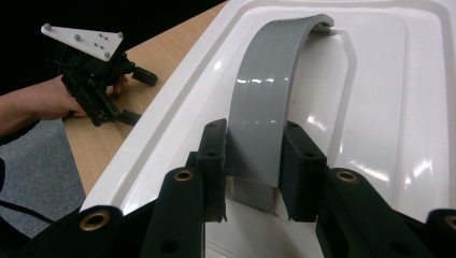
Operator: Find the depth of the surface at [64, 34]. Report lengths in millimeters.
Robot: 274 millimeters
Operator: distance from camera to the surface at [202, 20]? Report lengths in millimeters.
Robot: 537 millimeters
Operator: Find the depth of the surface at [117, 23]. Report lengths in millimeters.
Robot: 561 millimeters
